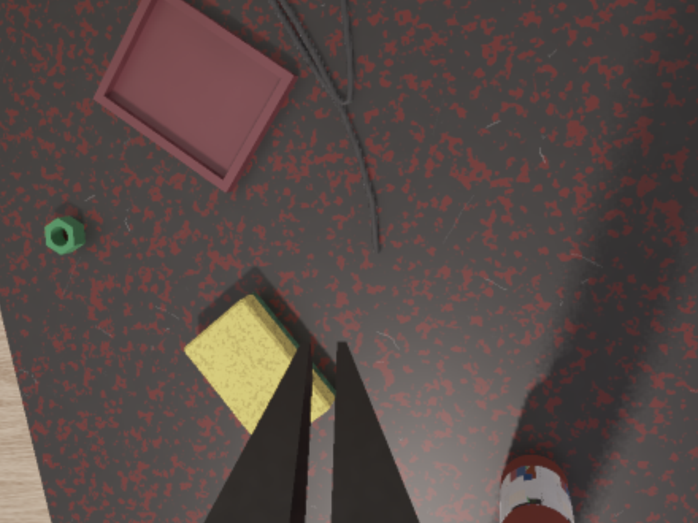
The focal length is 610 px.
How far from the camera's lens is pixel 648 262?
39.5cm

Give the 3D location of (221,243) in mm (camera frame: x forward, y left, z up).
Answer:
(472, 98, 14)

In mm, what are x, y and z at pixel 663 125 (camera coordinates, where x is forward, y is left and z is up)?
(376, -200, 86)

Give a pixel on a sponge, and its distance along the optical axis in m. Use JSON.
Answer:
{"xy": [251, 360], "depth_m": 0.457}

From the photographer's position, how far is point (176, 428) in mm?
515

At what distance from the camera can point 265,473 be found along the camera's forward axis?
0.127 m

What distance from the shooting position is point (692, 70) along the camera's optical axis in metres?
0.366

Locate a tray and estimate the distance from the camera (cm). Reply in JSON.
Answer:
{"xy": [194, 87], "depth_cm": 44.9}

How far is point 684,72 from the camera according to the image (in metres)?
0.367

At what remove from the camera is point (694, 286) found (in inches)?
15.40

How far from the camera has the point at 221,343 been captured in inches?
18.14

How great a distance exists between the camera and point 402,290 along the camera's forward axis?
0.442 metres

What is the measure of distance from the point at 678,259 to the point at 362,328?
0.220 meters

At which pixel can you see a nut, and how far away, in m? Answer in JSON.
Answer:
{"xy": [57, 236], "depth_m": 0.501}
